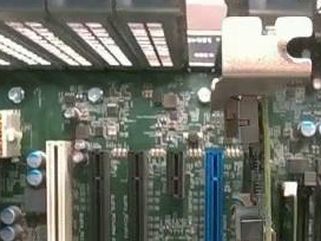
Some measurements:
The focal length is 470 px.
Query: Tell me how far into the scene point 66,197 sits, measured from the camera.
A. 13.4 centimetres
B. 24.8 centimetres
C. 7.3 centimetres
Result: B
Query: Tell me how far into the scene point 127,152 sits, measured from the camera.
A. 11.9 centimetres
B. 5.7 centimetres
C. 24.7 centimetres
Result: C
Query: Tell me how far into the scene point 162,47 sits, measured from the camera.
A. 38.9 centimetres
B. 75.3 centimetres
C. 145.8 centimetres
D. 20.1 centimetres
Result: D
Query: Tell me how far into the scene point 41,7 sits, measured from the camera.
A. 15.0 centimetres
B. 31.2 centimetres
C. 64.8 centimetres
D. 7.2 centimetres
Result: A
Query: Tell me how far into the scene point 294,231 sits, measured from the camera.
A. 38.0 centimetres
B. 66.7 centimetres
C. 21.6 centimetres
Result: C
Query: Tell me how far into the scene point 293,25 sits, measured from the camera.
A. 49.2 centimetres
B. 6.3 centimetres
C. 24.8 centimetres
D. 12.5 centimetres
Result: D
